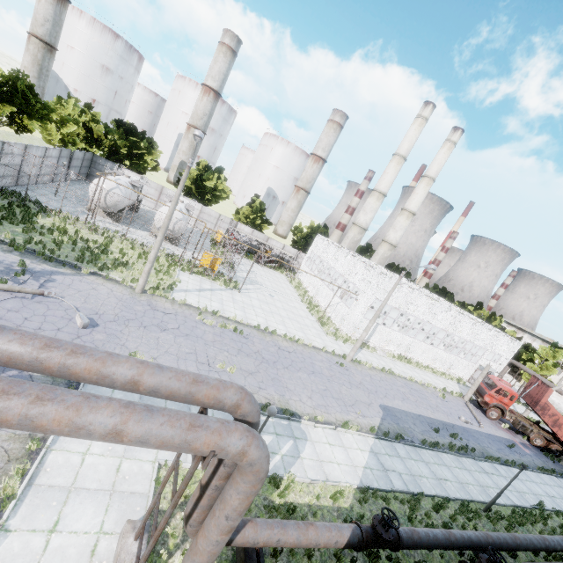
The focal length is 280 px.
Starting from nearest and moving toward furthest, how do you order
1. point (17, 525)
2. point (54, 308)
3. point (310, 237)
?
1. point (17, 525)
2. point (54, 308)
3. point (310, 237)

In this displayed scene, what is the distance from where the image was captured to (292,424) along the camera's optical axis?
13.8m

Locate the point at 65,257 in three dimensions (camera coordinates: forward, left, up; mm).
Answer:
(17797, 13654, 1529)

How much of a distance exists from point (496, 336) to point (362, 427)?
30.4 meters

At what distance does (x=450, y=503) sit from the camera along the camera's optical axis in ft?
46.4

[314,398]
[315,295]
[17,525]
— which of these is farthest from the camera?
[315,295]

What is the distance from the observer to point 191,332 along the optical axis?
55.6 ft

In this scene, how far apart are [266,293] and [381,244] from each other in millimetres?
28801

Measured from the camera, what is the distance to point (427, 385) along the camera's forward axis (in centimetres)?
2859

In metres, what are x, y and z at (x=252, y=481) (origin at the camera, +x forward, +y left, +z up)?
(4.95, 0.52, -3.52)

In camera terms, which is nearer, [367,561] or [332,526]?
[332,526]

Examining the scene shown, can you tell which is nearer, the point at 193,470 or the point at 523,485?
the point at 193,470

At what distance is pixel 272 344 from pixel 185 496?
490 inches

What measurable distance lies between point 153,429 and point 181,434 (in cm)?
42

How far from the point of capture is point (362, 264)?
31.7 metres

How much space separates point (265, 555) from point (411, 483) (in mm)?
9379

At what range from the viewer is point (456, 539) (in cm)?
1048

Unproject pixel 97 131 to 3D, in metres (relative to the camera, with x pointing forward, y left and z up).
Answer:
(35.28, 23.10, 18.80)

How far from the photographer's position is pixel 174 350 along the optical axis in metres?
14.6

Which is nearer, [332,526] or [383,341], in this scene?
[332,526]

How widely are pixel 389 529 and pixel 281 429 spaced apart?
5.49m

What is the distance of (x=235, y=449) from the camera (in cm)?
459

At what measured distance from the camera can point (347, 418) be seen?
16594 mm
